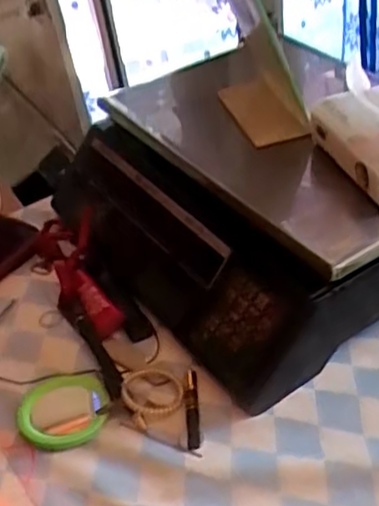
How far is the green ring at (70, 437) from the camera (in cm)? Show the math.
Opposite edges: (15, 415), (107, 415)
True span ≈ 6.9 cm
Span in the image = 107 − 15 = 92 px
Focal length ≈ 650 px
Distance = focal length × true span ÷ span in the image = 650 × 6.9 ÷ 92 = 48.8 cm
